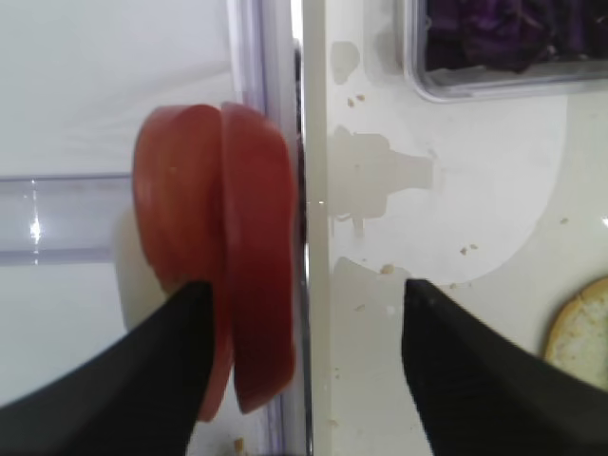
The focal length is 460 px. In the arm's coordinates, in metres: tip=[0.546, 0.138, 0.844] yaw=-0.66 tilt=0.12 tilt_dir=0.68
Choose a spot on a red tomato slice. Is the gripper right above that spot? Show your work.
Red tomato slice: pixel (258, 178)
Going straight down, the gripper lands at: (302, 239)
Error right in the image ~ -0.012 m
Error up in the image ~ 0.037 m
Image right, in the arm's axes = (cos(yaw), sin(yaw)) = (cos(-0.66), sin(-0.66)) = (0.790, -0.613)
Image up, in the arm's axes = (-sin(yaw), cos(yaw)) = (0.613, 0.790)
Move = error right * image right + error up * image up = -0.012 * (0.790, -0.613) + 0.037 * (0.613, 0.790) = (0.013, 0.037) m
New position = tip + move = (0.546, 0.138) + (0.013, 0.037) = (0.559, 0.175) m
Length of the move = sqrt(0.013**2 + 0.037**2) = 0.039 m
Lined up (within 0.02 m)? 0.039 >= 0.02, so no
